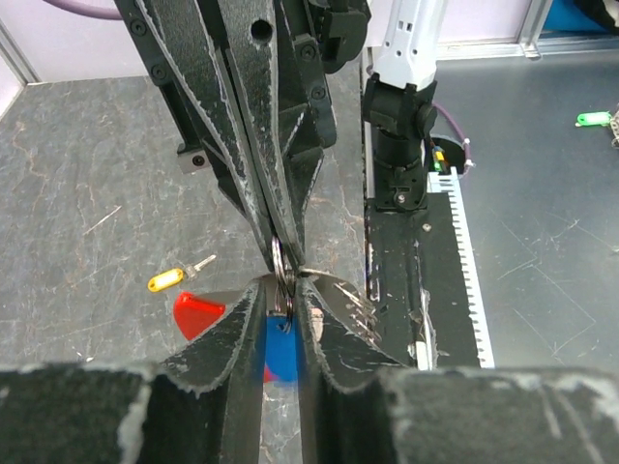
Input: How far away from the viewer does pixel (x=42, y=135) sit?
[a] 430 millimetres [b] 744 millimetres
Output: [b]
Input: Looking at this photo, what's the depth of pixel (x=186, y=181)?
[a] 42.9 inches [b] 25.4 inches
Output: [b]
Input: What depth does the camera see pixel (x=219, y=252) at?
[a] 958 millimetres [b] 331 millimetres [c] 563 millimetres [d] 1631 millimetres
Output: [c]
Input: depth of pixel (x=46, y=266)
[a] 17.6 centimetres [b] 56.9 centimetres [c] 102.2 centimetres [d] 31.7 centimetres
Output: [b]
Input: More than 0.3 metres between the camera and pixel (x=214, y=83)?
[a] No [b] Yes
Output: [a]
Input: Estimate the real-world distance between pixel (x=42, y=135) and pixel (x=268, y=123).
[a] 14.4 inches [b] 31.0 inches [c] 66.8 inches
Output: [b]
